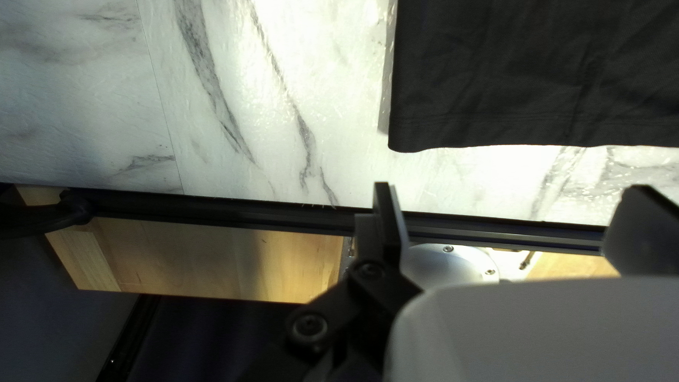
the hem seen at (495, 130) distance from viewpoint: 10.5 inches
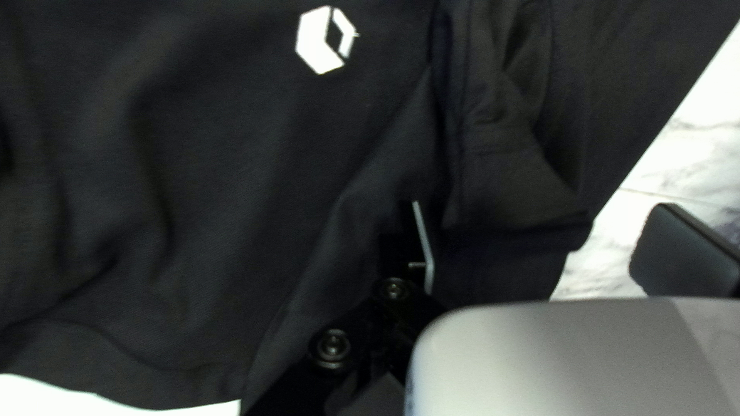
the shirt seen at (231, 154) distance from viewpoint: 6.0 inches
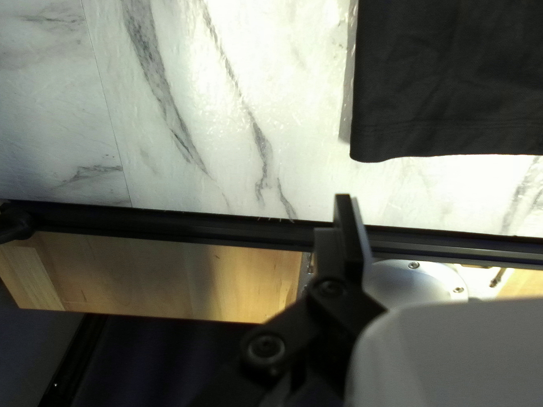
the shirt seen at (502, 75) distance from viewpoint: 9.2 inches
